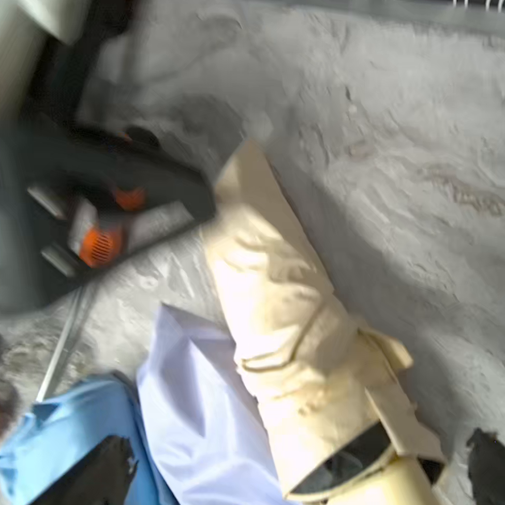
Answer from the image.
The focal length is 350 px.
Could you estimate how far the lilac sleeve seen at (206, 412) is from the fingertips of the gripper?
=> 96 mm
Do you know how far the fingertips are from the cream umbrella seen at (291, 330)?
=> 63 mm
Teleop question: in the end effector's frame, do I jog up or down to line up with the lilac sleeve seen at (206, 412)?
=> down
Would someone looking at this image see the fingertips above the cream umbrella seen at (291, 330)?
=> no
